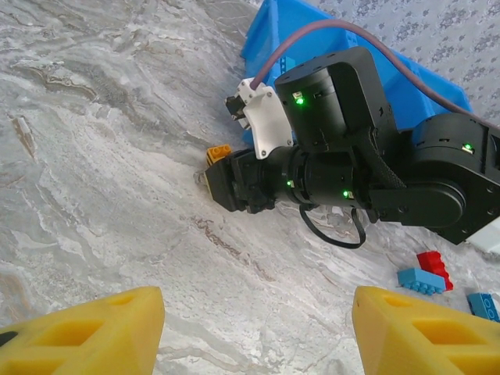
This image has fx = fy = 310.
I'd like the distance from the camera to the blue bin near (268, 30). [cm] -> 43.9 cm
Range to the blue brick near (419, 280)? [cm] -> 43.8 cm
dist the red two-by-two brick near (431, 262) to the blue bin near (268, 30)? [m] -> 0.438 m
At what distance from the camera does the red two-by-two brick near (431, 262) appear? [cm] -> 48.8 cm
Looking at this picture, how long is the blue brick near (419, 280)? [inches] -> 2.8 in
